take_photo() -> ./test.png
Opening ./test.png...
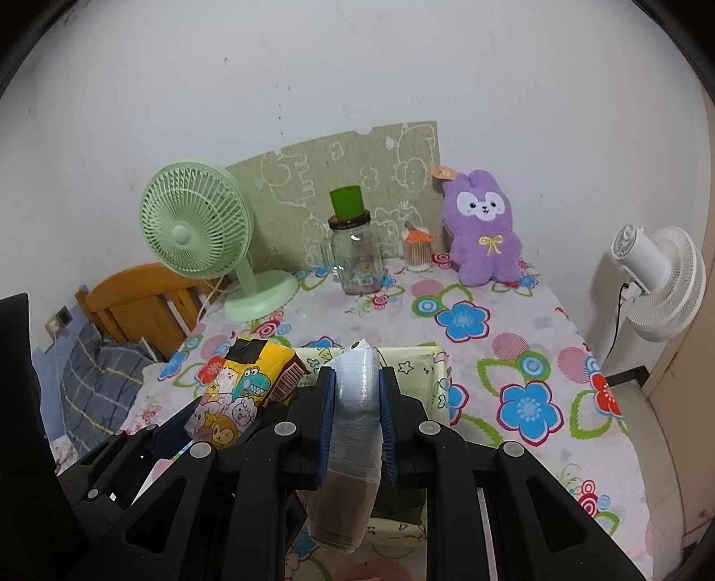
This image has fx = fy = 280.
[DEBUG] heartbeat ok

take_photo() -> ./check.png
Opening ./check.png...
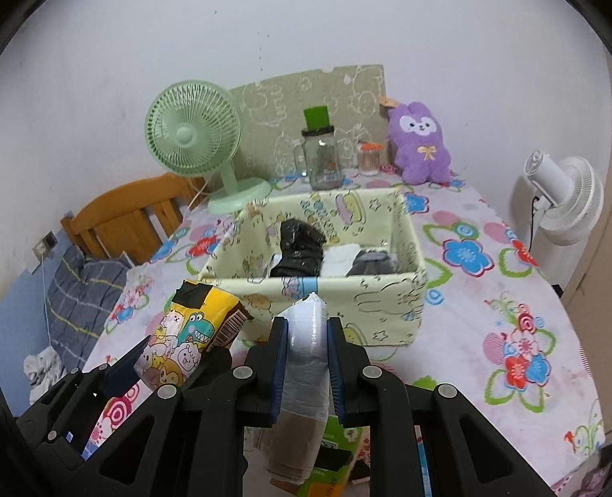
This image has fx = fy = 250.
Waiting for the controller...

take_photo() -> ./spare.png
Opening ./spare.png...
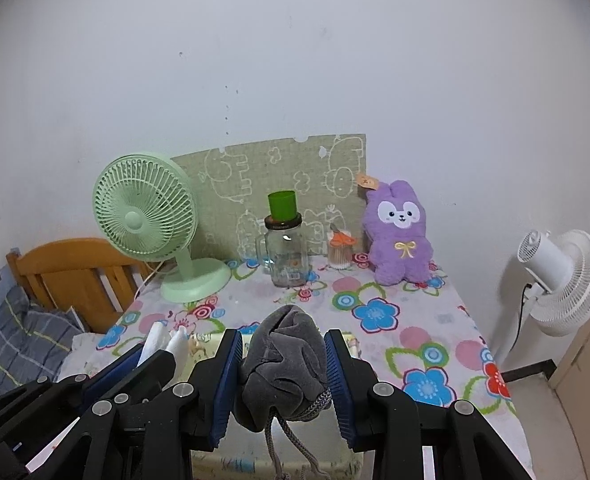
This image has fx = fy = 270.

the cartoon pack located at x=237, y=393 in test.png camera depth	13.2 cm.
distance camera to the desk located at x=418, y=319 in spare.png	41.7 cm.
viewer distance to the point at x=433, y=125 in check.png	47.0 cm.
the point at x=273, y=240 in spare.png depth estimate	52.0 cm.
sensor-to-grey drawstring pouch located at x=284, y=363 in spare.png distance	9.5 cm.
